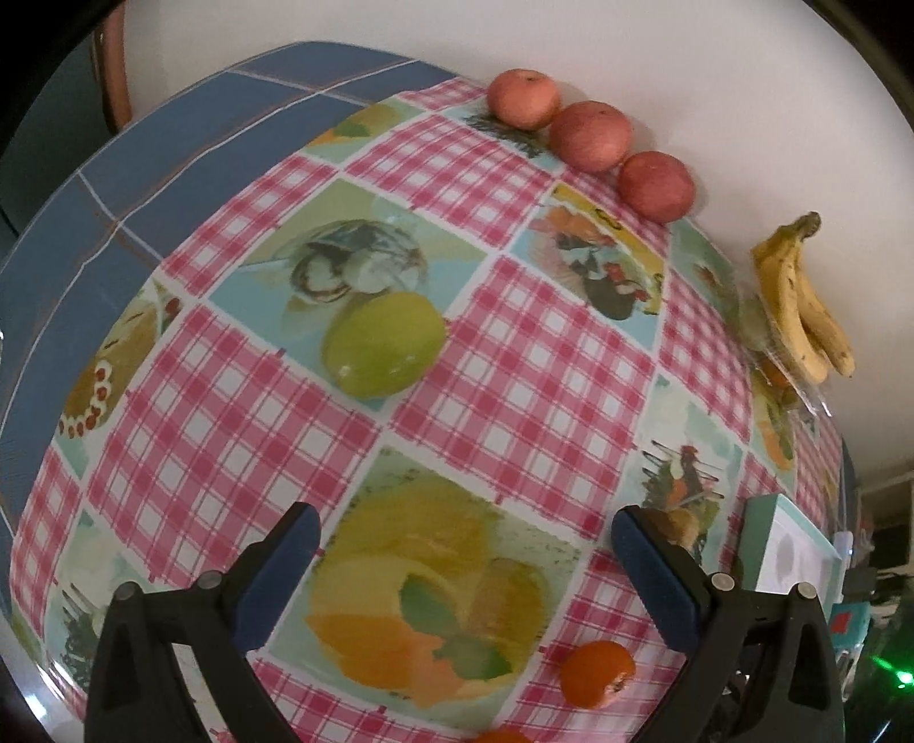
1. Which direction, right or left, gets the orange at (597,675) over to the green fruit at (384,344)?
left
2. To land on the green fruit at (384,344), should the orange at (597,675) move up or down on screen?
up
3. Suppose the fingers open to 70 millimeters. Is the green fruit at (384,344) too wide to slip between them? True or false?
false
